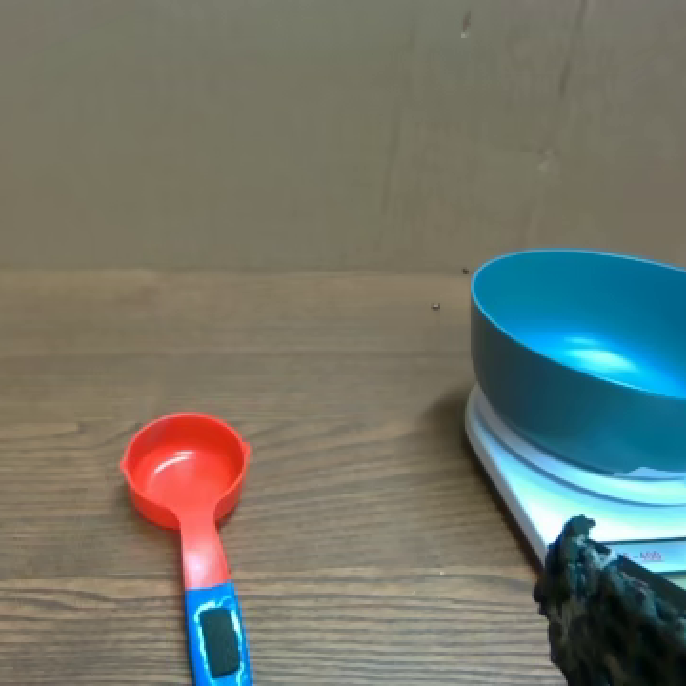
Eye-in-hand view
> If the photo were rotated 180 degrees, which side would the blue bowl at (639, 359) end up on, left or right?
Left
> Would you need to subtract from the red scoop at (191, 484)'s x-coordinate to reach the centre's x?
No
> After spinning the image a half circle, would the red scoop at (191, 484) lie left or right of centre?
Right
> Of left or right, which half of the picture lacks the part of the blue bowl at (639, 359)?
Left
